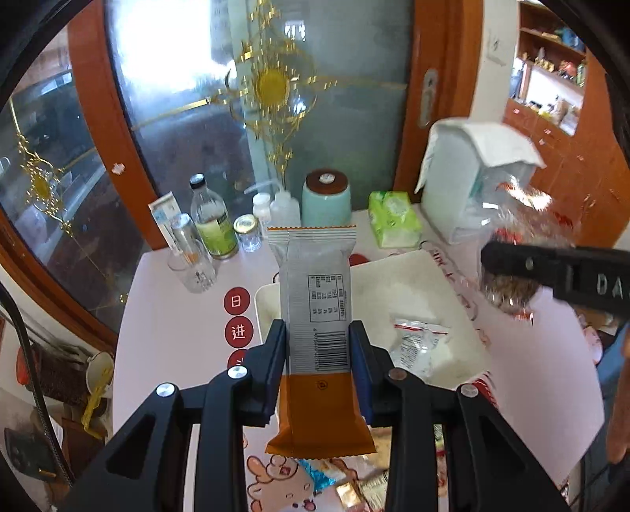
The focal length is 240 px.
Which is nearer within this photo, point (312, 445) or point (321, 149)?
point (312, 445)

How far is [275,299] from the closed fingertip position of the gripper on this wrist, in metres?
0.27

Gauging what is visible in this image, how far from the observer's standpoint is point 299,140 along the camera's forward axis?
0.46m

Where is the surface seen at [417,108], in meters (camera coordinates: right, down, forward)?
(0.233, -0.356, 0.423)

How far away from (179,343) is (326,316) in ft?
1.29

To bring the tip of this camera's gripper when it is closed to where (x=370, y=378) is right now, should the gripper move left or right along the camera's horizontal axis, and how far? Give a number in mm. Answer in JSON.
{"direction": "right", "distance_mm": 21}

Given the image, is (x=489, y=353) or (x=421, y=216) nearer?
(x=489, y=353)

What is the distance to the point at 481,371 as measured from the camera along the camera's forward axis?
263 mm

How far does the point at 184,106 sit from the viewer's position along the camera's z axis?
0.33 m

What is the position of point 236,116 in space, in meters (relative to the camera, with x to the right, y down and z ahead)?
(-0.148, -0.287, 0.381)

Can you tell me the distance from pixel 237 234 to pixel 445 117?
555mm

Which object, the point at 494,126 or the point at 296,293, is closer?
the point at 296,293

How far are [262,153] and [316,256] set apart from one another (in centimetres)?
41.7

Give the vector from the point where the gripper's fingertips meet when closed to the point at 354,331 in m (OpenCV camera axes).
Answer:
(0.019, -0.004, -0.021)

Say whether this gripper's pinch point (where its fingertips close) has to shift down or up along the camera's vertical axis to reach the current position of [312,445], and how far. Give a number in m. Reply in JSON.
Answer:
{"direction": "down", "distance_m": 0.052}

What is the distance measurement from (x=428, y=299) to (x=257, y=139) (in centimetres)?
45.5

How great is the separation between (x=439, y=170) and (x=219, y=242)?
495 millimetres

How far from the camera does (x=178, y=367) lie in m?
0.36

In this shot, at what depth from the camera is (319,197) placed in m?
0.45

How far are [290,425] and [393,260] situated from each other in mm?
343

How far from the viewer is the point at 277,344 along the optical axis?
0.337 ft

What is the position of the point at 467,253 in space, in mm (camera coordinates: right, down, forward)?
(374, -34, 503)

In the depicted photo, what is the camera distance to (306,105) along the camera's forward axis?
0.40 m

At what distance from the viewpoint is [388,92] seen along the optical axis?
0.40m

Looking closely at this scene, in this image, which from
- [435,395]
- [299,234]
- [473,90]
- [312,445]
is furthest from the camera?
[473,90]

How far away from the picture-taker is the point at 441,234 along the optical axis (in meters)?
0.52

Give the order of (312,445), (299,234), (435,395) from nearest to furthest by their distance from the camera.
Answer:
1. (435,395)
2. (312,445)
3. (299,234)
